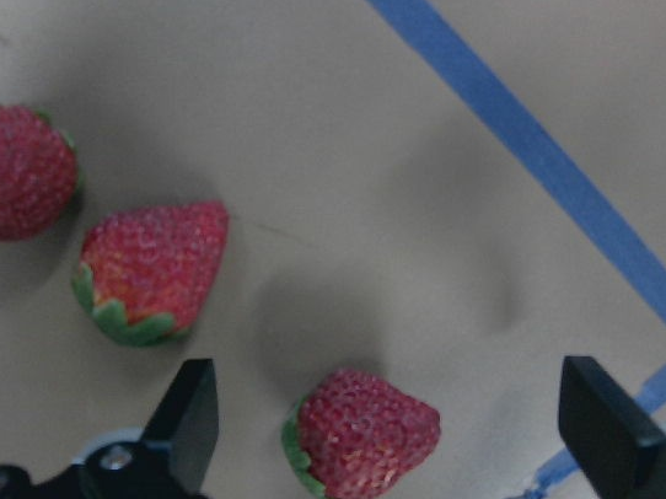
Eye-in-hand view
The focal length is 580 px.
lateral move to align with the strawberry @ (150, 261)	5.1 centimeters left
